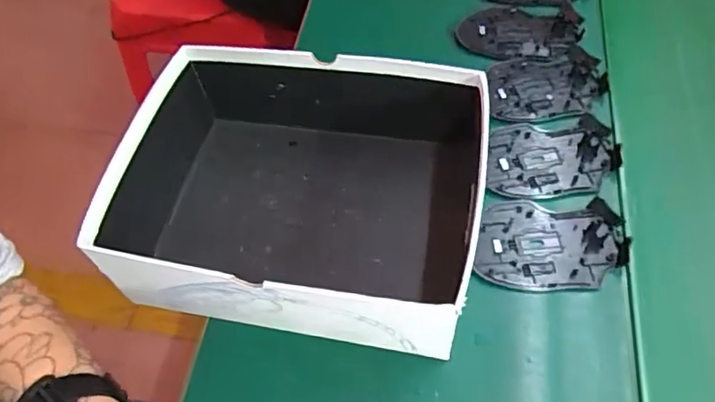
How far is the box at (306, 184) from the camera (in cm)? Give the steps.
Edge pixels: (104, 171), (477, 238)
Physical size ~ 27.9 cm
Size in pixels = sqrt((477 - 104)**2 + (238 - 171)**2) = 379 px
Focal length ~ 570 px
Depth = focal length * physical size / size in pixels = 570 * 27.9 / 379 = 42.0 cm
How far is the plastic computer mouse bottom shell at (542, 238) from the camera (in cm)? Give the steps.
Edge pixels: (476, 249), (629, 241)
Physical size ~ 11.5 cm
Size in pixels = sqrt((629 - 476)**2 + (249 - 241)**2) = 153 px
Depth = focal length * physical size / size in pixels = 570 * 11.5 / 153 = 42.8 cm
